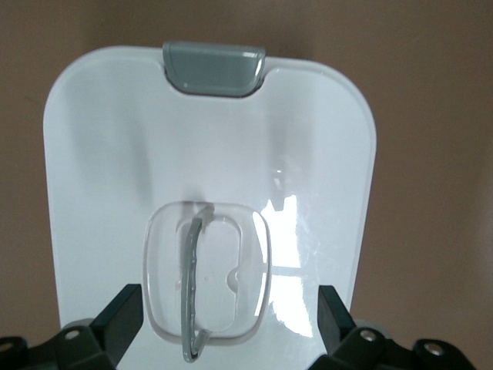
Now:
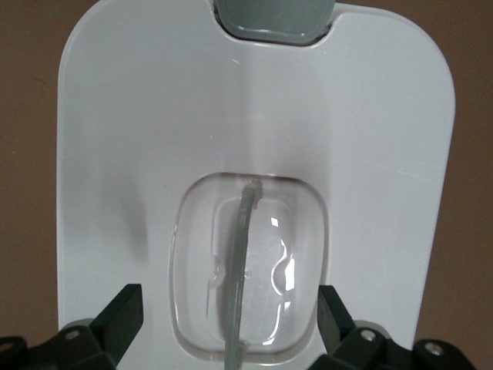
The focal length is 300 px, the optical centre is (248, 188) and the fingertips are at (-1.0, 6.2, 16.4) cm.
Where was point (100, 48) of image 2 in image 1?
[75, 104]
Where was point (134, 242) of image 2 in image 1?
[115, 254]
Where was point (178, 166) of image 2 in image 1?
[144, 196]
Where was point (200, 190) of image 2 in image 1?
[164, 213]
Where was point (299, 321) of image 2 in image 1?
[251, 313]
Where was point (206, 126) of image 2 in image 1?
[164, 164]
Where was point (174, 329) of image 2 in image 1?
[150, 319]
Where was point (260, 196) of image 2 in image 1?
[212, 219]
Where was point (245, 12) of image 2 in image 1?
[189, 73]
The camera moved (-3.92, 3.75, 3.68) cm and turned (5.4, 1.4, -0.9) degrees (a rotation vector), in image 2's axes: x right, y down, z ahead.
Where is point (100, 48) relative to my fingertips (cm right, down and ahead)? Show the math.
In image 1: (75, 104)
Lens distortion: small
With the camera's turn undone = (75, 104) rotated by (-5.4, -1.4, 0.9) degrees = (70, 130)
Disparity in y = 130 − 48 = 82 px
Pixels from centre = 130 − 188 = -58 px
Depth = (focal length × move down − pixels from centre × move ahead) / disparity = (300 × 3.75 − (-58) × 3.68) / 82 = (1125 − (-213.44)) / 82 = 1338.44 / 82 = 16.3 cm
Right of the camera = (x − centre x) × depth / focal length = (100 − 248) × 16.3 / 300 = -8.0 cm
Down from the camera = (y − centre y) × depth / focal length = (48 − 188) × 16.3 / 300 = -7.6 cm
Offset = (right, down, depth) − fingertips = (-8.0, -7.6, 16.3) − (-1.0, 6.2, 16.4) = (-7.0, -13.8, -0.1) cm
Between the fingers? no
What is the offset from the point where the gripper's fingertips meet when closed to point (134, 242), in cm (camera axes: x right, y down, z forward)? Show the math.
In image 1: (115, 254)
Lens distortion: small
With the camera's turn undone = (115, 254) rotated by (-5.4, -1.4, 0.9) degrees = (101, 283)
Disparity in y = 283 − 242 = 41 px
Pixels from centre = 283 − 188 = 95 px
Depth = (focal length × move down − pixels from centre × move ahead) / disparity = (300 × 3.75 − 95 × 3.68) / 41 = (1125 − 349.6) / 41 = 775.4 / 41 = 18.9 cm
Right of the camera = (x − centre x) × depth / focal length = (134 − 248) × 18.9 / 300 = -7.2 cm
Down from the camera = (y − centre y) × depth / focal length = (242 − 188) × 18.9 / 300 = 3.4 cm
Offset = (right, down, depth) − fingertips = (-7.2, 3.4, 18.9) − (-1.0, 6.2, 16.4) = (-6.2, -2.8, 2.5) cm
Between the fingers? no
